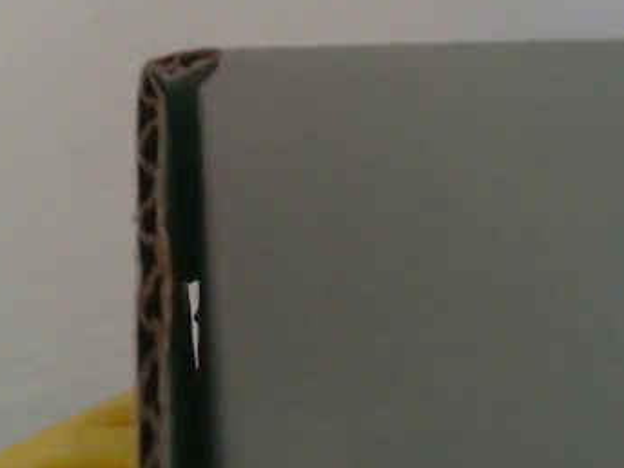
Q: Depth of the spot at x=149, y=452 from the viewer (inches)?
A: 2.8
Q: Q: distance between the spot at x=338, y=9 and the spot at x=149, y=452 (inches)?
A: 7.9
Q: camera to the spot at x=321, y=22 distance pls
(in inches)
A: 9.5
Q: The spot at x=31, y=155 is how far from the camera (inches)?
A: 7.9
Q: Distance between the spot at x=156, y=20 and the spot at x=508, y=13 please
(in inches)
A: 5.2
